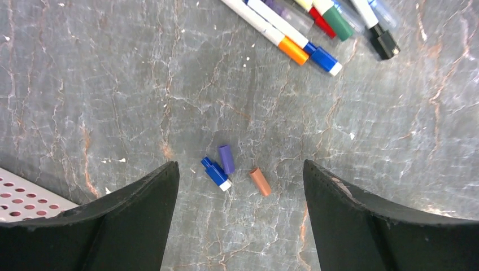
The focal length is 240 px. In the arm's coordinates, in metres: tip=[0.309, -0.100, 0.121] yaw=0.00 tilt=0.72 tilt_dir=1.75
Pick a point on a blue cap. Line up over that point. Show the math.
Blue cap: pixel (223, 149)
Going straight down, the gripper lands at: (257, 135)
Offset right in the picture ≈ -0.034 m
Offset up in the picture ≈ -0.014 m
Picture right, in the arm's axes = (cos(yaw), sin(yaw)) = (cos(0.00), sin(0.00)) = (1.000, 0.000)
Picture up, in the arm's axes = (-sin(yaw), cos(yaw)) = (0.000, 1.000)
Move = offset right × picture right + offset up × picture up = -0.034 × (1.000, 0.000) + (-0.014) × (0.000, 1.000) = (-0.034, -0.014) m
Target = tip + move = (0.309, -0.100) + (-0.034, -0.014) = (0.275, -0.114) m
Length of the move = √((-0.034)² + (-0.014)²) = 0.037 m
Lined up already (within 0.02 m)? 0.037 ≥ 0.02, so no
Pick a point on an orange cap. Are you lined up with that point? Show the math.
Orange cap: pixel (255, 173)
Going straight down, the gripper lands at: (257, 135)
Offset right in the picture ≈ -0.001 m
Offset up in the picture ≈ -0.040 m
Picture right, in the arm's axes = (cos(yaw), sin(yaw)) = (cos(0.00), sin(0.00)) = (1.000, 0.000)
Picture up, in the arm's axes = (-sin(yaw), cos(yaw)) = (0.000, 1.000)
Move = offset right × picture right + offset up × picture up = -0.001 × (1.000, 0.000) + (-0.040) × (0.000, 1.000) = (-0.001, -0.040) m
Target = tip + move = (0.309, -0.100) + (-0.001, -0.040) = (0.308, -0.140) m
Length of the move = √((-0.001)² + (-0.040)²) = 0.040 m
Lined up (within 0.02 m)? 0.040 ≥ 0.02, so no
